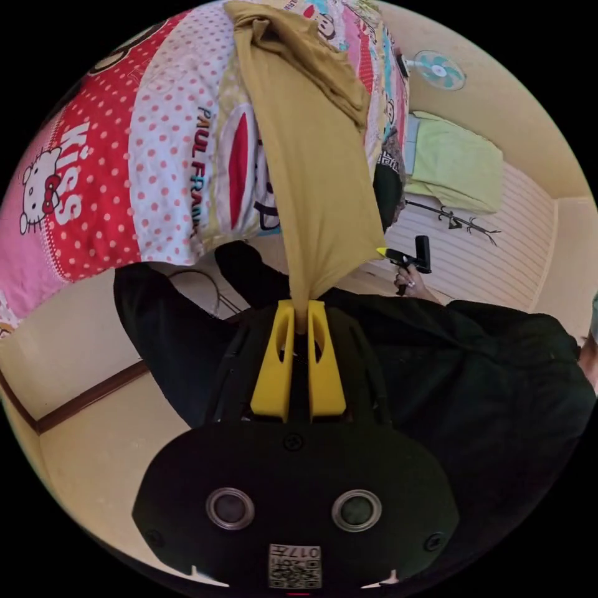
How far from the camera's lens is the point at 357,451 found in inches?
1.67

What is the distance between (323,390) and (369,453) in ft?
0.103

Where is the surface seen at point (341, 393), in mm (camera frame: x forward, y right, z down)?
(66, 17, 37)

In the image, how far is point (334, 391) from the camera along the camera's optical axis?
0.067 m

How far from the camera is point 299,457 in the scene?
0.042m

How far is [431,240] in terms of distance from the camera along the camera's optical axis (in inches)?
74.73

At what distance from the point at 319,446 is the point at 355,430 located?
1.3 cm

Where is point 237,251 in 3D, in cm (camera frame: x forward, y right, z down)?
(69.3, -27.2, -22.3)

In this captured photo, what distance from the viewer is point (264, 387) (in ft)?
0.224

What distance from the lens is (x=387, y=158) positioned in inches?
20.65

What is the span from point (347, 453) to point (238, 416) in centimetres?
4.1

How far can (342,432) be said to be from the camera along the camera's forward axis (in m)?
0.048

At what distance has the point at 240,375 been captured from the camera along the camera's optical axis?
0.072 meters

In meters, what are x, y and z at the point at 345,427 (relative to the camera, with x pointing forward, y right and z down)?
(0.049, 0.015, 0.041)

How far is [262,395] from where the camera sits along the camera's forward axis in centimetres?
6.5
